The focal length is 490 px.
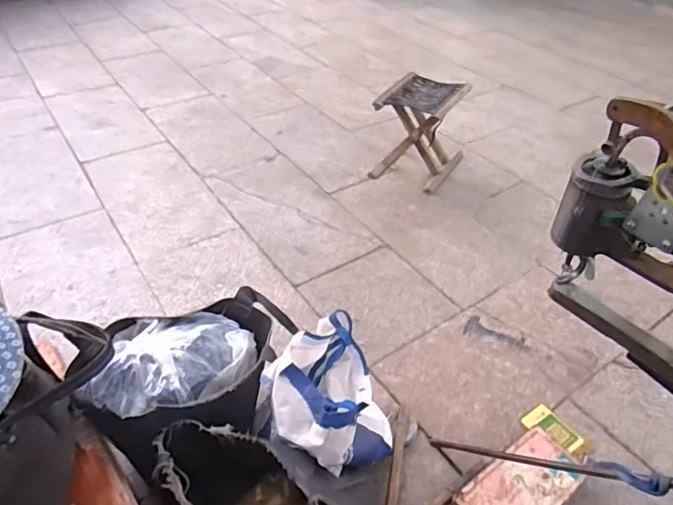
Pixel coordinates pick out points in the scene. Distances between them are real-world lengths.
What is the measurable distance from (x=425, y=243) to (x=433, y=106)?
15.67 inches

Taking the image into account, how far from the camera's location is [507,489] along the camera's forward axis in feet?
2.588

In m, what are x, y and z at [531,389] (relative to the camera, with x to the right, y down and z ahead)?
(0.393, 0.276, 0.965)

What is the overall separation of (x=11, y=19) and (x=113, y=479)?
7.949 feet

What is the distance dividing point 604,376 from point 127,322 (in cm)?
91.4

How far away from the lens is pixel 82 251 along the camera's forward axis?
1250 mm

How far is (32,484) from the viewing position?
1.660 ft

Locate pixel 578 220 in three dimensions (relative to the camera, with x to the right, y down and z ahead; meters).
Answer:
(0.247, -0.033, 0.489)

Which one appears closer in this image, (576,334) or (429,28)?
(576,334)

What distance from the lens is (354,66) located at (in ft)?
6.678

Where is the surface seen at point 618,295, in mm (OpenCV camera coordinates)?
(674, 102, 1139)

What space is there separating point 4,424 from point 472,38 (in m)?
2.409

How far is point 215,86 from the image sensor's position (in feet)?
6.237

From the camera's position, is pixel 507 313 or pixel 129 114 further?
pixel 129 114

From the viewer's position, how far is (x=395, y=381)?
994 millimetres

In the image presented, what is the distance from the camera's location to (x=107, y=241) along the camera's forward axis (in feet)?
4.184

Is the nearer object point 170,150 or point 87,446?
point 87,446

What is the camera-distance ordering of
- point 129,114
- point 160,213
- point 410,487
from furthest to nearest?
point 129,114
point 160,213
point 410,487

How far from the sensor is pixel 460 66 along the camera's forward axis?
2081mm

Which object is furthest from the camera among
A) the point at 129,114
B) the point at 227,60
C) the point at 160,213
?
the point at 227,60

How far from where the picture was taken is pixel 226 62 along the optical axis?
6.751 feet

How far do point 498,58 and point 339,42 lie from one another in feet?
2.336

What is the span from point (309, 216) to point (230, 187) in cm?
25.9
